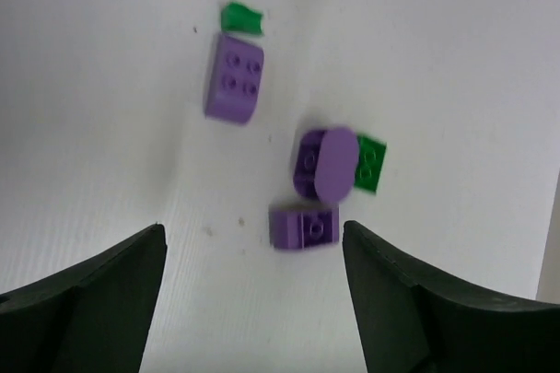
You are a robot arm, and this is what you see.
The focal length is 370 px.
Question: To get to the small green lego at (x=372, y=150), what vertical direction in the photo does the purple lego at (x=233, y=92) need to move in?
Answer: down

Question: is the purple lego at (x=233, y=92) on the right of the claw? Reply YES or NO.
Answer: NO

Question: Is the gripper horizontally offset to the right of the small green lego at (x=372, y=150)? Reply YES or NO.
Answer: NO

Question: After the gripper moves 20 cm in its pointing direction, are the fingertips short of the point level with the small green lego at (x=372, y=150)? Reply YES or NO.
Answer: NO

